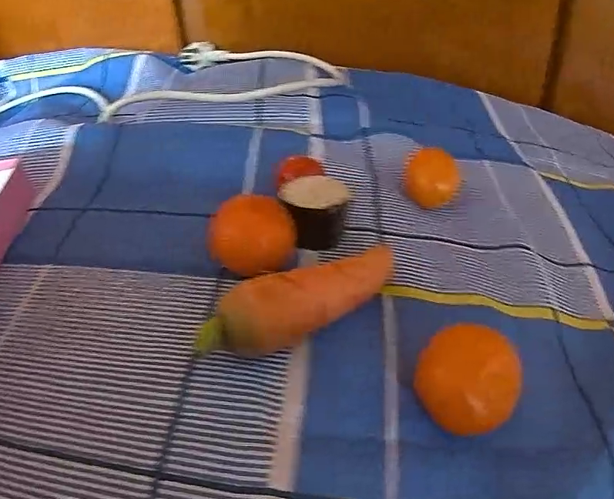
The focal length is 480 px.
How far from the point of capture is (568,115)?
474mm

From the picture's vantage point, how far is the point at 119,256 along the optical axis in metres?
0.227

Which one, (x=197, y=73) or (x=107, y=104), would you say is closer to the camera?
(x=107, y=104)

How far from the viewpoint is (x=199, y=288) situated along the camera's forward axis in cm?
21.3

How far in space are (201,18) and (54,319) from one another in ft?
1.208

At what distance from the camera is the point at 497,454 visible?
0.152m

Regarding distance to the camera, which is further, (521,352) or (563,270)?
(563,270)

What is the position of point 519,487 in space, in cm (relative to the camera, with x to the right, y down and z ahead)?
(7.9, 7.6, 14.0)

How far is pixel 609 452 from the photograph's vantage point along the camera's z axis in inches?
5.84

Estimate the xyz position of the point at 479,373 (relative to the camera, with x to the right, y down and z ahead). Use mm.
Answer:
(60, 38, 151)

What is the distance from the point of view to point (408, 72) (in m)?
0.468

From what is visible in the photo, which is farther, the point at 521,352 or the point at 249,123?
the point at 249,123

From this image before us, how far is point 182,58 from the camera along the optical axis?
45.1cm

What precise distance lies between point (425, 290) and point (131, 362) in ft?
0.450

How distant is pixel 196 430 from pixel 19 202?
18.3 cm

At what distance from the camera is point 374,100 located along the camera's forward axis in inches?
15.18

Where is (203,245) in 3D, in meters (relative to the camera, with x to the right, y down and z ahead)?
(-0.052, -0.003, 0.237)

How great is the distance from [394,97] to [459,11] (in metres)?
0.142

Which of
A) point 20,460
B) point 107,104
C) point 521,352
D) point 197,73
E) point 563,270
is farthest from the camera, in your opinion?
point 197,73

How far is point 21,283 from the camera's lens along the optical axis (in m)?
0.208

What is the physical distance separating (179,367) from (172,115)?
0.228m

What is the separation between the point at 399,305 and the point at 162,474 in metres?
0.127

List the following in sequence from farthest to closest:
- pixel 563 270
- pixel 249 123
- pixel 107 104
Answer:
pixel 107 104
pixel 249 123
pixel 563 270
